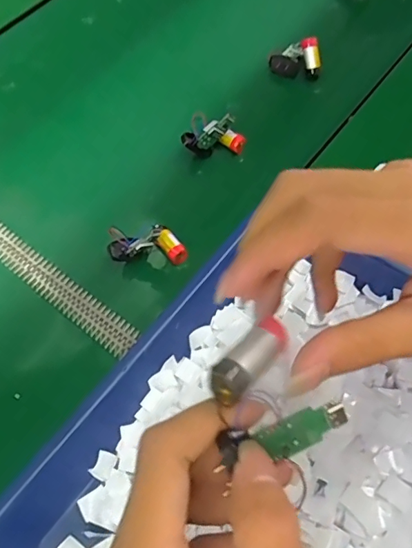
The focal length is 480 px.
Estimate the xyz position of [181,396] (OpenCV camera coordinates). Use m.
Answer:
(-0.017, 0.088, 0.353)

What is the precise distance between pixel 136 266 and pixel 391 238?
311 millimetres

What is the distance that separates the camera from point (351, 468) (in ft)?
1.03

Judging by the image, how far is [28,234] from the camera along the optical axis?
0.45 metres

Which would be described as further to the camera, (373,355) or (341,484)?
(341,484)

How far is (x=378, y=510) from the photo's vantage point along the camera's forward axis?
301mm

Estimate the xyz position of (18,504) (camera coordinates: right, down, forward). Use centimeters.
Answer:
(-11.7, 14.5, 32.0)

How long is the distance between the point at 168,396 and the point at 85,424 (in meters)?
0.06

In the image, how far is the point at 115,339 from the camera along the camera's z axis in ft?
1.29

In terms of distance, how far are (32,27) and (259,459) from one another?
0.58m

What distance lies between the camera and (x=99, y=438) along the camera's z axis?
345 millimetres

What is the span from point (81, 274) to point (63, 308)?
35 millimetres

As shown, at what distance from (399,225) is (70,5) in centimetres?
55.3

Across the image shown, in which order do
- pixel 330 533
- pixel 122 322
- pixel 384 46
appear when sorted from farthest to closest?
pixel 384 46
pixel 122 322
pixel 330 533

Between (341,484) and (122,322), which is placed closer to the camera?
(341,484)

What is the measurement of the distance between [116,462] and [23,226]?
0.23m

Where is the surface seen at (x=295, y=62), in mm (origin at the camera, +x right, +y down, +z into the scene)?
(93, -222, 485)

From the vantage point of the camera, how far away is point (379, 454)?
0.31m

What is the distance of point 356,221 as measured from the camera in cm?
15.5

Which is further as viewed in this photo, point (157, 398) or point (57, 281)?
point (57, 281)

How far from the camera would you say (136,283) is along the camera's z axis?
436 millimetres

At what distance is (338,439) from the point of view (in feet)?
1.05

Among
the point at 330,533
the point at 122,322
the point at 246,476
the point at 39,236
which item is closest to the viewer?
the point at 246,476
